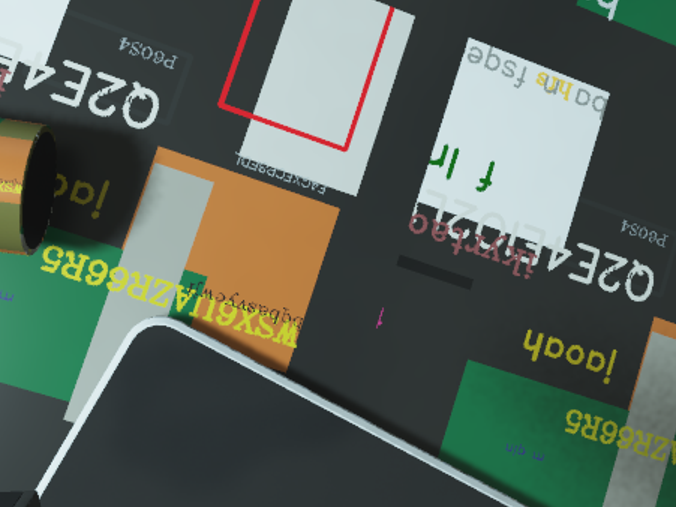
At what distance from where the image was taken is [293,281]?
8.96 inches

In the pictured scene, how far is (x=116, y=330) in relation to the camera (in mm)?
221

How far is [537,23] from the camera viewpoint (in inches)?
9.41

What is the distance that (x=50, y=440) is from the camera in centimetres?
21.8

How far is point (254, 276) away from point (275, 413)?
1.51 inches

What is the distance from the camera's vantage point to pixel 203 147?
22.5 centimetres

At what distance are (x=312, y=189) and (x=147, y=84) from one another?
0.178 ft

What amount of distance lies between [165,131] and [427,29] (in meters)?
0.083

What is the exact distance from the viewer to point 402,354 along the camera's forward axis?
23.1cm

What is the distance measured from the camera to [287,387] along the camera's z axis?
0.718 feet

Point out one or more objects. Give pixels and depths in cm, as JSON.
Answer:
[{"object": "phone", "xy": [269, 491], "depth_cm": 21.7}]

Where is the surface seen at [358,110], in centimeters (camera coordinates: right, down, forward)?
(0.6, -4.2, 23.1)

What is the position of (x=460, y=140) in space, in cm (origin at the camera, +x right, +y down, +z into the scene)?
(3.7, -3.4, 23.5)

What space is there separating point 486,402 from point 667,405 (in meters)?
0.059

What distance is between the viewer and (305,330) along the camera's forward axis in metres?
0.228
